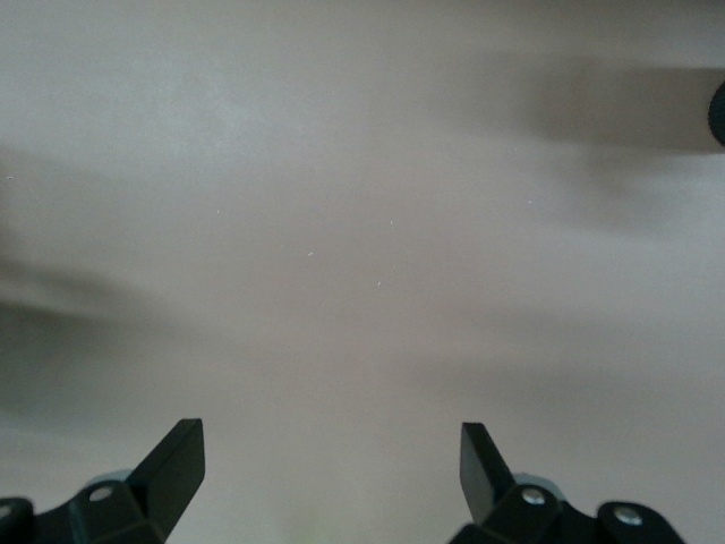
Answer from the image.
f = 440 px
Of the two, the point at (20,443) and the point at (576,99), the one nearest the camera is the point at (576,99).
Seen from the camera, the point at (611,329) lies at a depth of 564 millimetres.
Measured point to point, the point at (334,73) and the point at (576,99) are 289 millimetres apart.
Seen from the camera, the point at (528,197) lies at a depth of 540 millimetres.
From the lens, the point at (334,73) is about 524 millimetres away.
